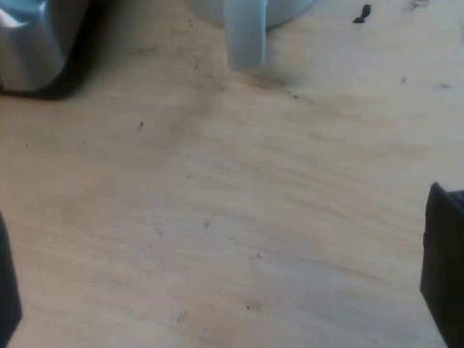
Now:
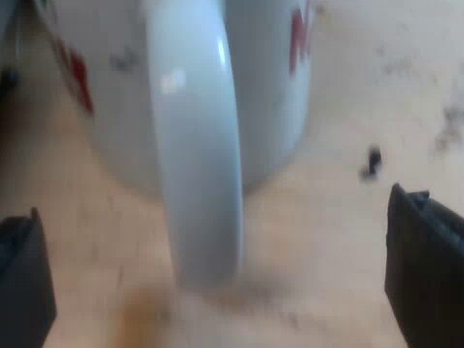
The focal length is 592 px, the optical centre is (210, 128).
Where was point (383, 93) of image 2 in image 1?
out of view
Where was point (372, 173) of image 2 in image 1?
[362, 22]
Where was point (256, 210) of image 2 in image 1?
[284, 40]
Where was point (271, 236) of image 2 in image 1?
[291, 56]
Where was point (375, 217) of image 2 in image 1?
[359, 48]
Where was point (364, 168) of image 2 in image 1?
[358, 18]
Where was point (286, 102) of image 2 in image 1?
out of view
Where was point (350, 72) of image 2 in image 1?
out of view
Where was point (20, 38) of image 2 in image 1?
out of view
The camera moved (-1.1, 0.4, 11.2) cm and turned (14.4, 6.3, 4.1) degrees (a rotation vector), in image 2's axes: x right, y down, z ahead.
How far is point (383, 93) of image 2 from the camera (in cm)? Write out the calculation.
Same point in image 1: out of view, so can't triangulate
Depth ~ 21.5 cm
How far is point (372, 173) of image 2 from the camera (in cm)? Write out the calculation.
Same point in image 1: (362, 22)
Lens distortion: small
Without the rotation = (362, 22) rotated by (-14.4, -6.3, -4.1) degrees = (290, 165)
Shift in x = 290 - 372 = -82 px
Pixels from centre = 290 - 210 = 80 px
Depth = (focal length * move right - pixels from centre * move ahead) / shift = (592 * (-1.1) - 80 * 11.2) / (-82) = (-651.2 - 896) / (-82) = -1547.2 / (-82) = 18.9 cm
